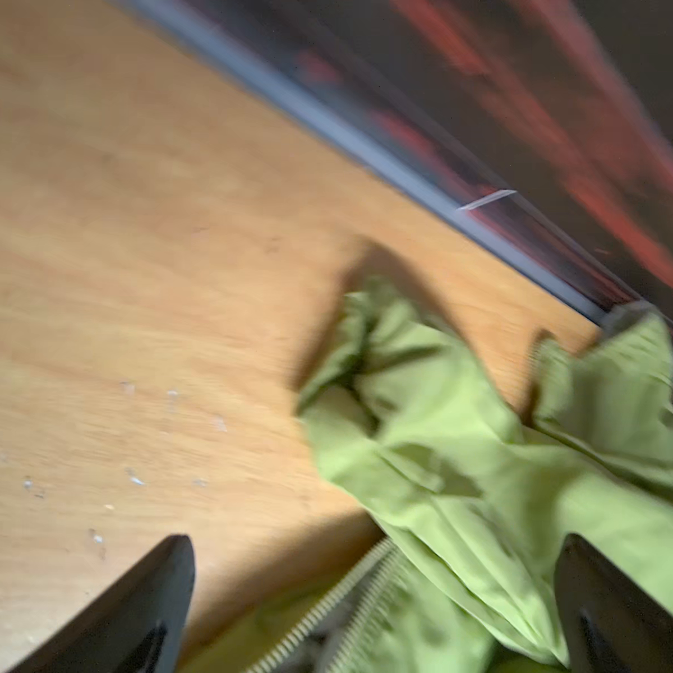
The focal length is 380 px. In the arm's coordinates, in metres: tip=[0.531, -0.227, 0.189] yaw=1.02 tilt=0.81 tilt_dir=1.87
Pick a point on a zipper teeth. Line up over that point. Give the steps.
Zipper teeth: at (294, 636)
Spot straight below the gripper: (208, 461)
Error right in the picture ≈ 0.041 m
Error up in the picture ≈ -0.090 m
Picture right, in the arm's axes = (cos(yaw), sin(yaw)) = (cos(1.02), sin(1.02)) = (0.523, 0.852)
Picture up, in the arm's axes = (-sin(yaw), cos(yaw)) = (-0.852, 0.523)
Move = error right * picture right + error up * picture up = 0.041 * (0.523, 0.852) + (-0.090) * (-0.852, 0.523) = (0.098, -0.012) m
New position = tip + move = (0.531, -0.227) + (0.098, -0.012) = (0.629, -0.239) m
Distance to move = sqrt(0.098^2 + (-0.012)^2) = 0.099 m
Lined up before the move (within 0.02 m)? 0.099 >= 0.02, so no
